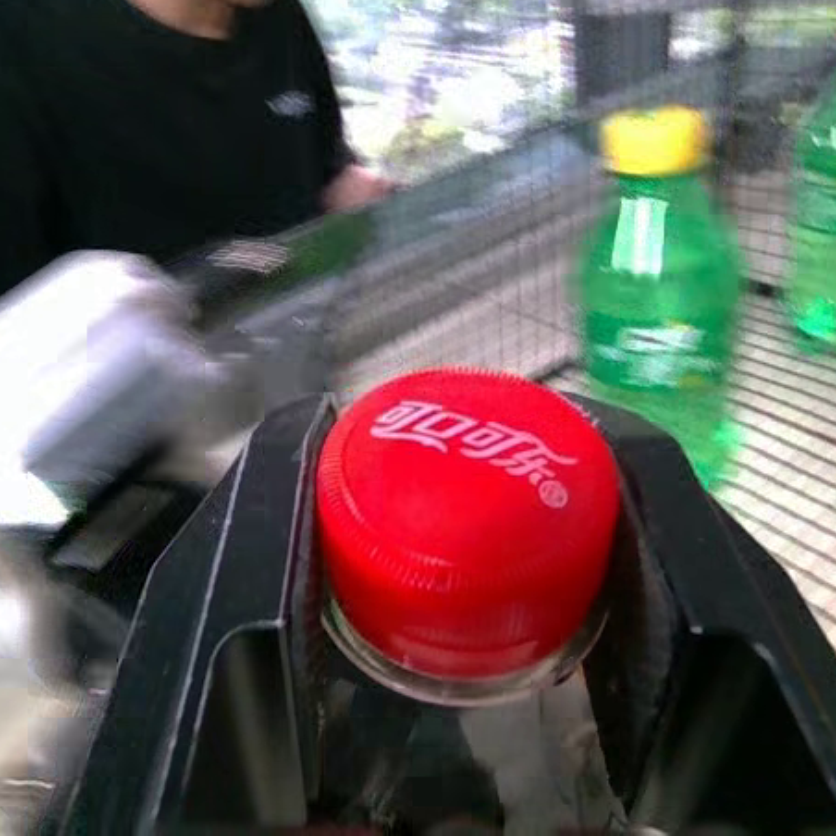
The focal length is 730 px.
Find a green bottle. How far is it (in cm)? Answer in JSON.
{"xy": [661, 263], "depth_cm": 24.5}
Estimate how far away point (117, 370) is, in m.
0.108
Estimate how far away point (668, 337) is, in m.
0.252
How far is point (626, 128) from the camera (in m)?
0.239
